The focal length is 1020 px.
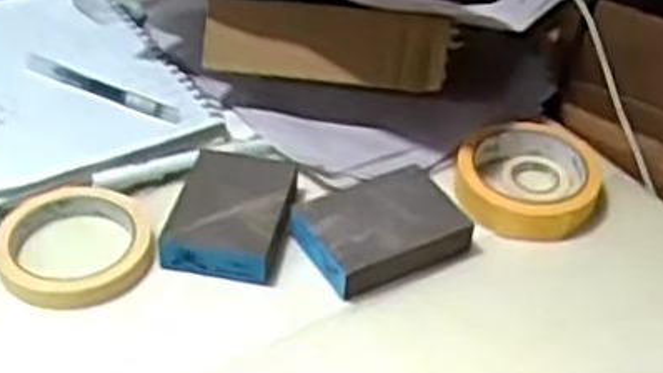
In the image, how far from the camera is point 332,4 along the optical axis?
718mm

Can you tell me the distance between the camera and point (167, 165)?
0.712 m

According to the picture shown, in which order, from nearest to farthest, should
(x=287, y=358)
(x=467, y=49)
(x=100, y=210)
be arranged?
(x=287, y=358) < (x=100, y=210) < (x=467, y=49)

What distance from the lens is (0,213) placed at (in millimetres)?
680

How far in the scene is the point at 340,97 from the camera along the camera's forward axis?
75.0 cm

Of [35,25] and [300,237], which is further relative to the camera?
[35,25]

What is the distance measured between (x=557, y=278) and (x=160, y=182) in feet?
0.914

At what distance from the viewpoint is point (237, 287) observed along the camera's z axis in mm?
645

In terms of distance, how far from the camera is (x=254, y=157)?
0.733 metres

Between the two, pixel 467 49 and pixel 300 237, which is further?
pixel 467 49

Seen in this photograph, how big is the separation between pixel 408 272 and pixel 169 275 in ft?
0.504

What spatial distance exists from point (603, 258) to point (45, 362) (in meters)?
0.357

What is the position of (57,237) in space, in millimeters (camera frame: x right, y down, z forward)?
(-184, 34, 682)

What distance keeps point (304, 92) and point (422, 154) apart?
100mm

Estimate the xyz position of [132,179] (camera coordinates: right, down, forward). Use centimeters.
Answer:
(-13.9, -0.5, 70.9)

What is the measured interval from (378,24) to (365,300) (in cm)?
21.0

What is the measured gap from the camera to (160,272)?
2.144 ft

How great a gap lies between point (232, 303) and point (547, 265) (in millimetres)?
204

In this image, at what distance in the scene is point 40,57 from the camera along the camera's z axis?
78.1cm

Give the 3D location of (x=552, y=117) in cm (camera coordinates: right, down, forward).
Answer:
(16.5, -5.2, 76.9)

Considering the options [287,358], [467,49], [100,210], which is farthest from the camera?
[467,49]

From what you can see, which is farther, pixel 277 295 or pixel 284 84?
pixel 284 84

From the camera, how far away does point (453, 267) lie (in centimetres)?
64.9
